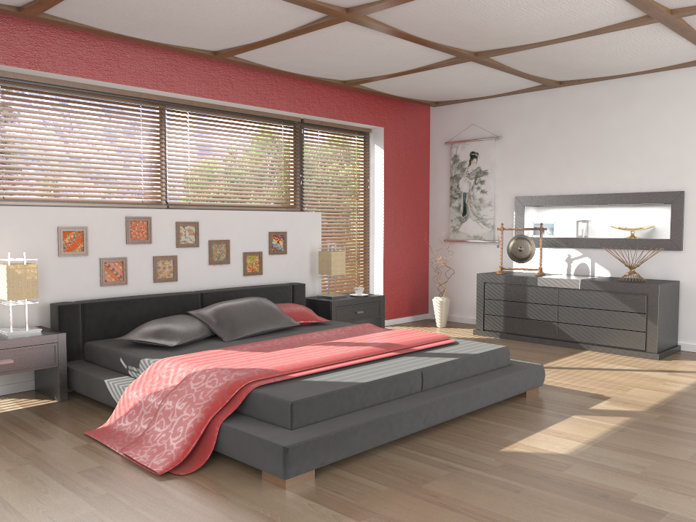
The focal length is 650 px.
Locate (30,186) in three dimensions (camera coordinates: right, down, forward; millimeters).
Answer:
(-2216, -521, 4504)

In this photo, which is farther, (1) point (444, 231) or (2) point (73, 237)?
(1) point (444, 231)

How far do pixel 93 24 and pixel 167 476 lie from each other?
2.95m

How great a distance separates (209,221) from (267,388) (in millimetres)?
2435

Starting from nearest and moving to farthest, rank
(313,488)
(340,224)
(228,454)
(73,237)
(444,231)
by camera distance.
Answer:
1. (313,488)
2. (228,454)
3. (73,237)
4. (340,224)
5. (444,231)

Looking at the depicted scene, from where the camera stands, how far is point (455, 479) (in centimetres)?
275

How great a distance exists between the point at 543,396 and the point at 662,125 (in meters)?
2.97

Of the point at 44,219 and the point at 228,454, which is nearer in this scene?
the point at 228,454

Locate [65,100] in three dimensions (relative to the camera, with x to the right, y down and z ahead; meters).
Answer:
(-2.01, -1.14, 4.61)

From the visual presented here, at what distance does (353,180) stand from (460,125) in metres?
1.36

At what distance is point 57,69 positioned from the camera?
4376 mm

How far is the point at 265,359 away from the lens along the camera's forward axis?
348cm

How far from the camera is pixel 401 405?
3.20 m

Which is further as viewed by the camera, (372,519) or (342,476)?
(342,476)

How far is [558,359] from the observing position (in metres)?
5.19

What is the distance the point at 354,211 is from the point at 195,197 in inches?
75.6

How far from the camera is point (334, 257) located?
228 inches

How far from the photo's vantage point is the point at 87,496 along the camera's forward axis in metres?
2.57

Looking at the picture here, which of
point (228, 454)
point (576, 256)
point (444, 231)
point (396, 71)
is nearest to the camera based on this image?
point (228, 454)

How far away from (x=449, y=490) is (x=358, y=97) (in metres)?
4.66

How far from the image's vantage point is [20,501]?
251 centimetres

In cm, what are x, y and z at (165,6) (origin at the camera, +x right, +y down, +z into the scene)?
(-105, -146, 372)

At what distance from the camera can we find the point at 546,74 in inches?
217
